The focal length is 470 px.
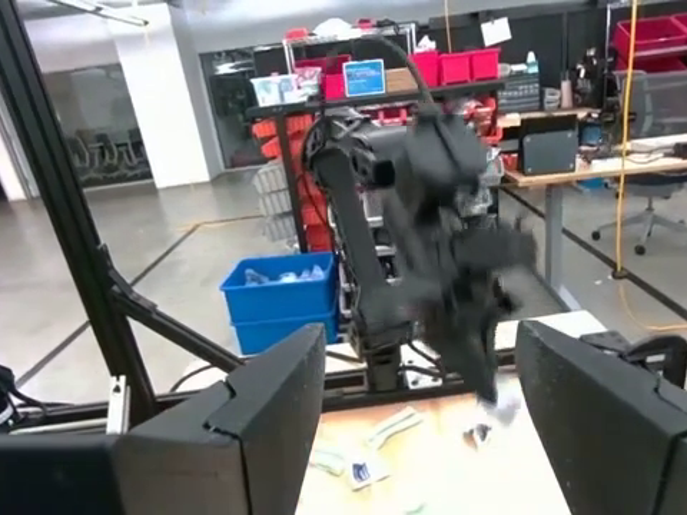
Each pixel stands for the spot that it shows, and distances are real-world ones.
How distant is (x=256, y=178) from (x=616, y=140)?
2.144m

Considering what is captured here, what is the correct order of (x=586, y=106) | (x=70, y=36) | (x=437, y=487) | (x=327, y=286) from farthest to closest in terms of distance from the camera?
(x=70, y=36)
(x=586, y=106)
(x=327, y=286)
(x=437, y=487)

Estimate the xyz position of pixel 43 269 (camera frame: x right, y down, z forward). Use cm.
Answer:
(-274.3, 11.3, 439.3)

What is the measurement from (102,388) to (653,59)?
5786 millimetres

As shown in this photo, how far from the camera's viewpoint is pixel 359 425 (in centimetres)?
65.0

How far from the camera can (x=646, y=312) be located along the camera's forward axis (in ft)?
7.852

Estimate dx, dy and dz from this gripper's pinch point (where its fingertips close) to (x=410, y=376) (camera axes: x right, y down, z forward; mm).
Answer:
(86, 165, 597)

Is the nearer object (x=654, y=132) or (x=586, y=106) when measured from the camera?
(x=654, y=132)

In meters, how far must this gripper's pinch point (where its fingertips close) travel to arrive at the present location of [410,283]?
0.249

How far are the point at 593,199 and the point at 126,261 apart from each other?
4.422 meters

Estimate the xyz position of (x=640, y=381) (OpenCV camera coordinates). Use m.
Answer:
(0.047, 0.020, 0.069)

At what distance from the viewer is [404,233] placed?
407mm

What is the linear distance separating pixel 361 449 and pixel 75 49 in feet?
20.871

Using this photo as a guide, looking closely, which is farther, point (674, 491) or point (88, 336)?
point (88, 336)

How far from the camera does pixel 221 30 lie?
5468 mm

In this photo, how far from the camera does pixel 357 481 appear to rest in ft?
1.826

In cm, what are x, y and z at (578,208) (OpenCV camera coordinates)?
(220.0, -46.0, 416.1)

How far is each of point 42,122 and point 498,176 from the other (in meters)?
2.070

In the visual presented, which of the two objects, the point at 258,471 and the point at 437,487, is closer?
the point at 258,471

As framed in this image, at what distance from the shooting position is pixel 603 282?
9.211ft

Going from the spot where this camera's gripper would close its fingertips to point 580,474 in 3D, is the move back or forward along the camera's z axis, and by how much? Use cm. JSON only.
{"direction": "back", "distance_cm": 3.3}

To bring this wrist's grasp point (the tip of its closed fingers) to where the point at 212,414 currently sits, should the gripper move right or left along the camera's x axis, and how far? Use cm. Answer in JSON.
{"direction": "left", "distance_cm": 3.5}

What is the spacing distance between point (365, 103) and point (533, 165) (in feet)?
2.904

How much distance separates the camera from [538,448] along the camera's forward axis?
556 millimetres

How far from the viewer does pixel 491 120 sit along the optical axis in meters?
2.245

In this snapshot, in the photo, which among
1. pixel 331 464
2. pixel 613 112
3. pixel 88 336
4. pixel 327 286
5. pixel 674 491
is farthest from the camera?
pixel 88 336

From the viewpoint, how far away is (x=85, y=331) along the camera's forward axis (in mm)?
3043
